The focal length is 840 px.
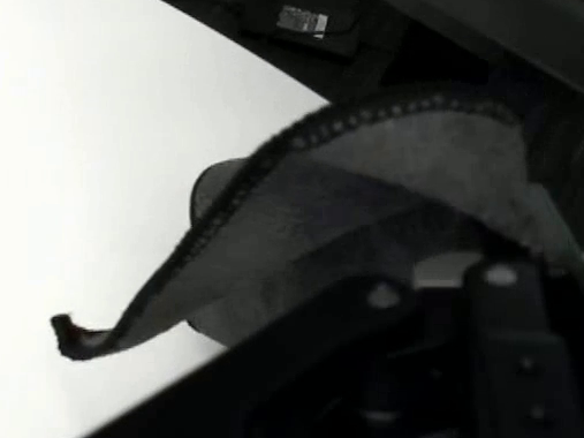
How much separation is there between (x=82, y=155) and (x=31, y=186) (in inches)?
1.08

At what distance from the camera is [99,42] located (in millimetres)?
436

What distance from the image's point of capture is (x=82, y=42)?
0.434 meters

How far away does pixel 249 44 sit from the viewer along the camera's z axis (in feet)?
4.701

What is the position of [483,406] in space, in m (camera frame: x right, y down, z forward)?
(0.021, 0.020, 0.092)

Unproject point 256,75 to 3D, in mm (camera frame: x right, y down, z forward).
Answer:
(-19, -76, 444)

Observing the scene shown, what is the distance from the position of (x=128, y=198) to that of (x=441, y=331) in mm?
293

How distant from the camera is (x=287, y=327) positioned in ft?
0.377

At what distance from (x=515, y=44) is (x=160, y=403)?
29.8cm

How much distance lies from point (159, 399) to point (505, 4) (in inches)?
12.30

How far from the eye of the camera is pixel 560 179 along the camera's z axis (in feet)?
4.716

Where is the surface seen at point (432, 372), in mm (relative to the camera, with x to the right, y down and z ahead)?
(21, 22, 124)

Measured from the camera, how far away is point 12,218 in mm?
386

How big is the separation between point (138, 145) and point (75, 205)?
0.141ft

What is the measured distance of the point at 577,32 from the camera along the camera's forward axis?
367 mm

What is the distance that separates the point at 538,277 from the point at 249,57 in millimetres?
340

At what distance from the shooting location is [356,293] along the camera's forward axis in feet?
0.397

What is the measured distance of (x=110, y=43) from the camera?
43.7 cm
